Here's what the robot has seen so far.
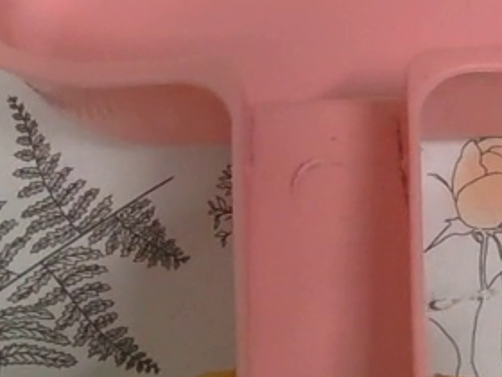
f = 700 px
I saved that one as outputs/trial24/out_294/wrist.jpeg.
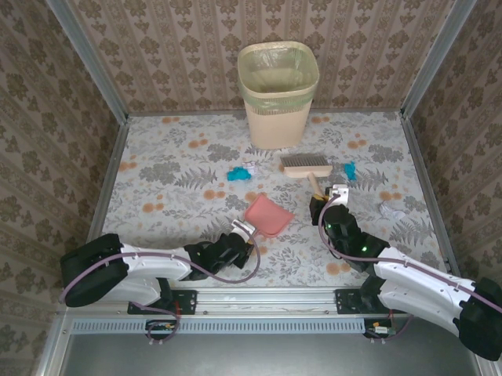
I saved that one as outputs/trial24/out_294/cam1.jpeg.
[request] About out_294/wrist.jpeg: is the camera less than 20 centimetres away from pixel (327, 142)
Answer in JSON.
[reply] {"result": true}
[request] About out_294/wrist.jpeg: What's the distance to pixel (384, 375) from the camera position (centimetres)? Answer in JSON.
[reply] {"result_cm": 8.8}
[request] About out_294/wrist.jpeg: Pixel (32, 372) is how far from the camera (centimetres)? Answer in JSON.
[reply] {"result_cm": 12.6}
